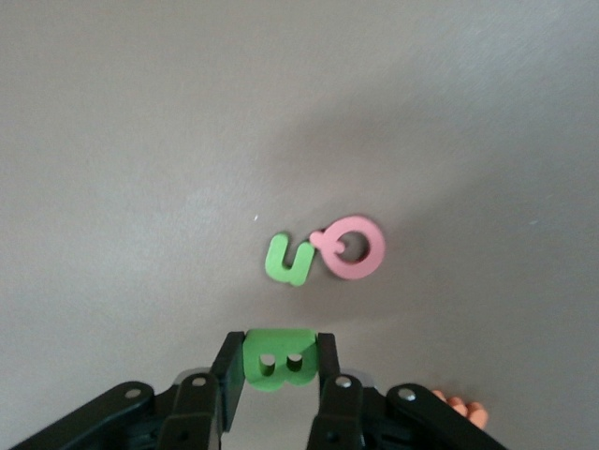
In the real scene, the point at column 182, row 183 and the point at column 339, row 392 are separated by 5.3 in, point to point.
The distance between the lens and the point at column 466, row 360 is 7.9 in.
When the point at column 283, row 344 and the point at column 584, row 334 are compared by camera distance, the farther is the point at column 584, row 334.
